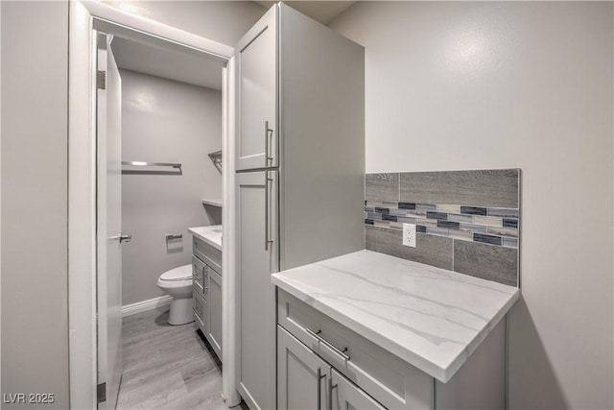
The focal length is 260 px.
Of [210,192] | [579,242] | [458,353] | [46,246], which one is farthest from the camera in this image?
[210,192]

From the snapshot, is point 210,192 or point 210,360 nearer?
point 210,360

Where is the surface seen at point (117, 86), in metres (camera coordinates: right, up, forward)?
(-1.23, 0.77, 1.69)

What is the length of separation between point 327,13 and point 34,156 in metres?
1.90

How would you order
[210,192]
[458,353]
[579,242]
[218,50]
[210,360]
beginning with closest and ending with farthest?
[458,353], [579,242], [218,50], [210,360], [210,192]

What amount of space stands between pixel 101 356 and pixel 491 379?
1727 millimetres

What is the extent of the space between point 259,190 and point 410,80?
1015 mm

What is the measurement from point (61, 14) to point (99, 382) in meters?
1.70

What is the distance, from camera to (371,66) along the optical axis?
1604mm

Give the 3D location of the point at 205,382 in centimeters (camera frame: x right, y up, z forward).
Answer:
(-69, -120, 176)

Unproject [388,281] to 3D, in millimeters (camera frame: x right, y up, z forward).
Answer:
(350, -332, 1123)

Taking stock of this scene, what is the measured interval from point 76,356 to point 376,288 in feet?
4.53

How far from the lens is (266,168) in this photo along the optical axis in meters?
1.30

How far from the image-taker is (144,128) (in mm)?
2742

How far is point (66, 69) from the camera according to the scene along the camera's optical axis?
3.76ft

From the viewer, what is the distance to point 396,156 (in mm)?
1487

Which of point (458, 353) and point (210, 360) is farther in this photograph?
point (210, 360)

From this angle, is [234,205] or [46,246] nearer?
[46,246]

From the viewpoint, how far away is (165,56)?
2.34 meters

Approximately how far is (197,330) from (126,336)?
1.93 ft

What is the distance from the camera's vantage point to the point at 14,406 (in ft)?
3.55

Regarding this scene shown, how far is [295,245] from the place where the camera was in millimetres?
1310

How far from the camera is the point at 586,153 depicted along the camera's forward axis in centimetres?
91
